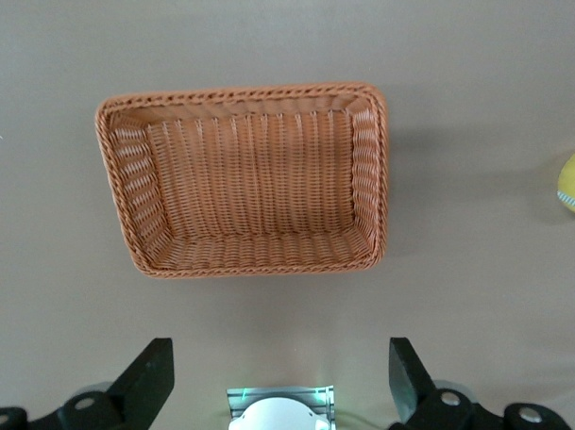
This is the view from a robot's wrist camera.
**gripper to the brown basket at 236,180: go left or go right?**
Left.

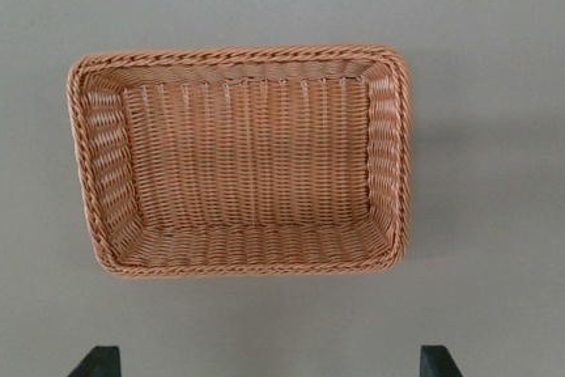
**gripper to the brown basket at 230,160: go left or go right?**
Left.

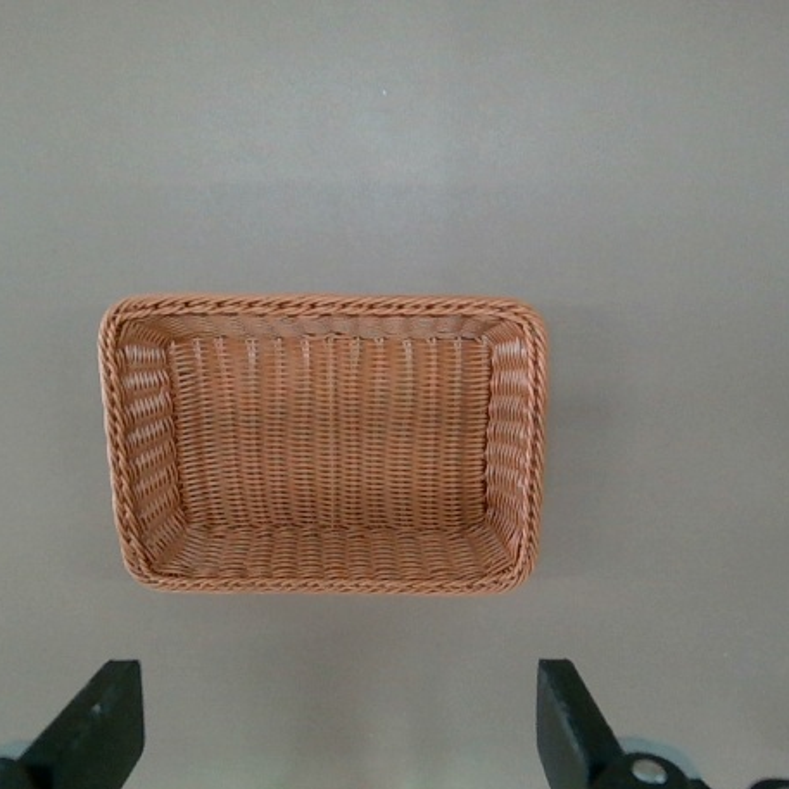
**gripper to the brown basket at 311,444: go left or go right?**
Left.

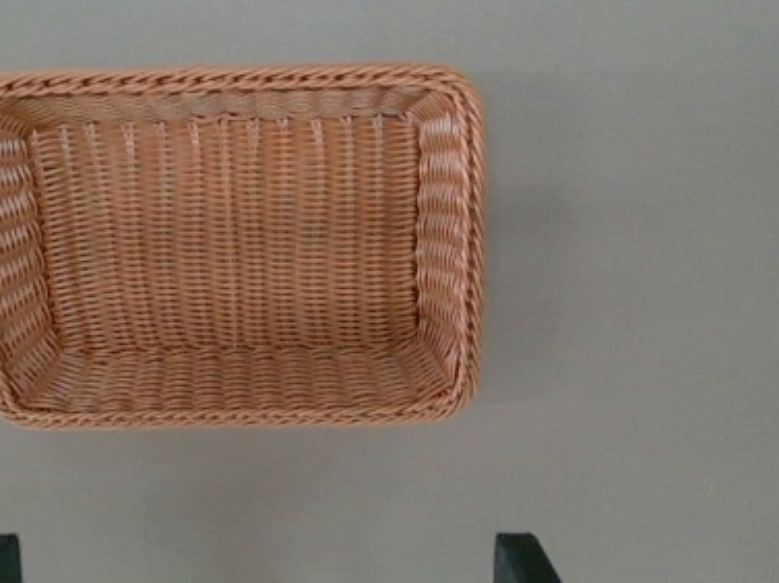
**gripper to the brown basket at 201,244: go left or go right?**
Left.

